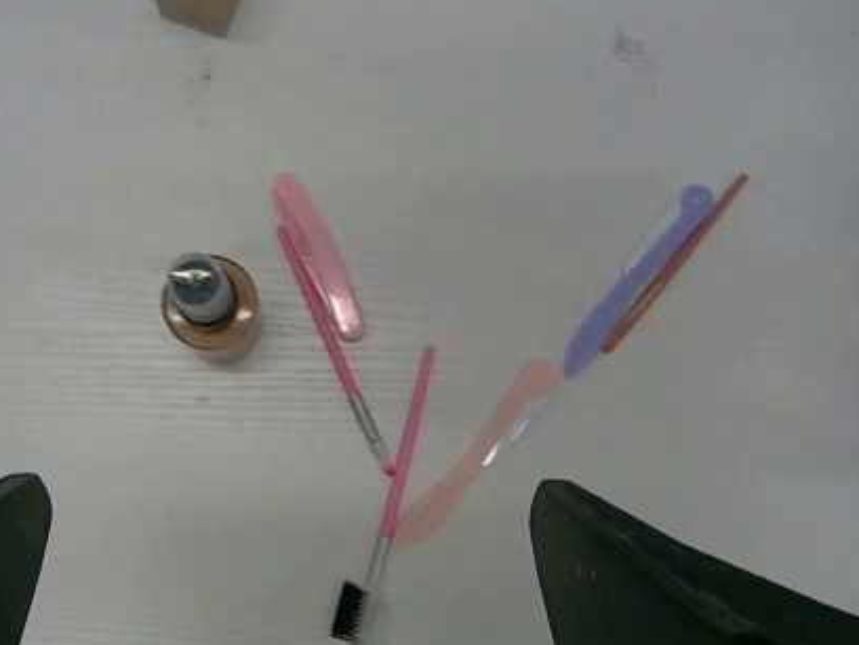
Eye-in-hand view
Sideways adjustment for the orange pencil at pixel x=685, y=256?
Right by 16.9 centimeters.
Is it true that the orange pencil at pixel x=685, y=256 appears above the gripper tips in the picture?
Yes.
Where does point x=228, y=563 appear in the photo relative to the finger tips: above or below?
Below.
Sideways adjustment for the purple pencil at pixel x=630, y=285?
Right by 14.3 centimeters.
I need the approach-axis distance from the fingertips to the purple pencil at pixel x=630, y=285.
19.1 centimeters.
